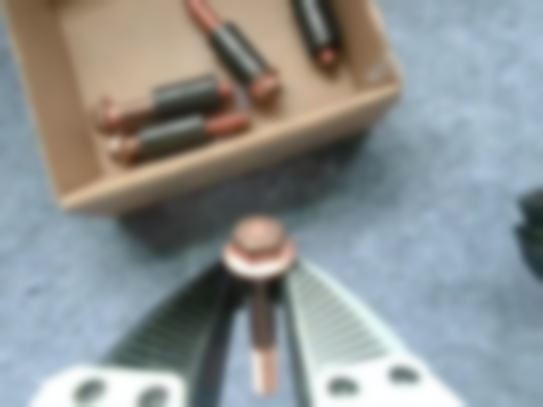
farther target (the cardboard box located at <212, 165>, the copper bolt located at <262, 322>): The cardboard box.
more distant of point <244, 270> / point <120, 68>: Point <120, 68>.
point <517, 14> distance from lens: 208 mm.
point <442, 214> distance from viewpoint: 203 mm.
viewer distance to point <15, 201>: 220 mm.
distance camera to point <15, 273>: 216 mm.
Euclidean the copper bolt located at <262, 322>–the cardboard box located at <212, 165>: 78 mm.
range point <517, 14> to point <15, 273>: 313 mm.
